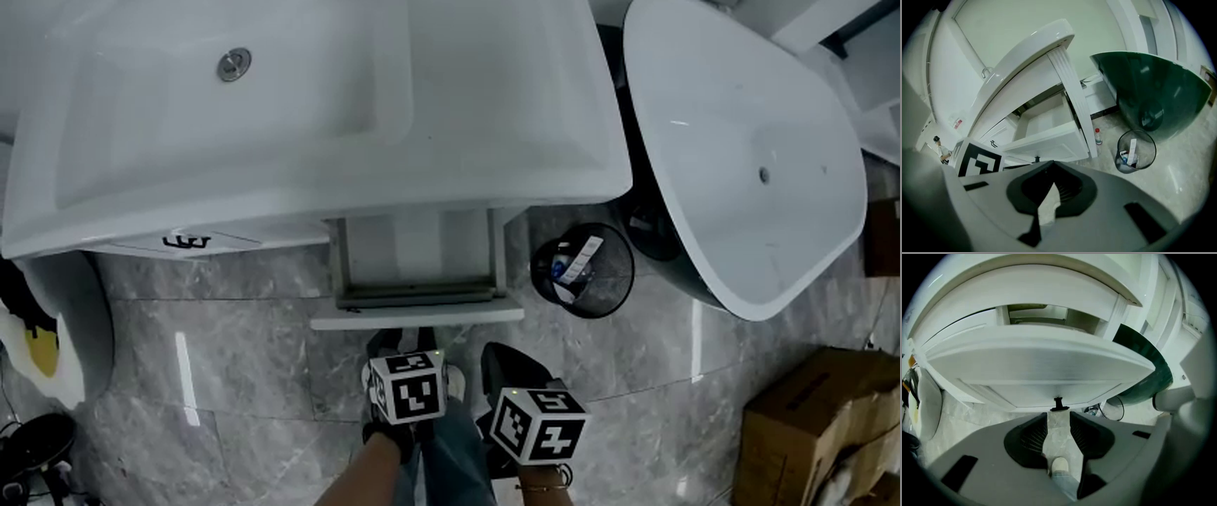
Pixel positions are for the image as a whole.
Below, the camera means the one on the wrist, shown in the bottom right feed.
Q1. what depth is the point at (x=1080, y=414) at
A1. 0.086 m from the camera.

Q2. What depth would a depth sensor at the camera report for the point at (x=1098, y=319)?
A2. The depth is 0.170 m.

Q3. the depth at the point at (x=1065, y=435)?
A3. The point at (x=1065, y=435) sits about 0.463 m away.

Q4. In the actual world, the point at (x=1098, y=319) is how far from the point at (x=1114, y=324)?
A4. 0.052 m or so.

Q5. How far away from the viewer does the point at (x=1103, y=402) sit?
A5. Its depth is about 0.522 m.

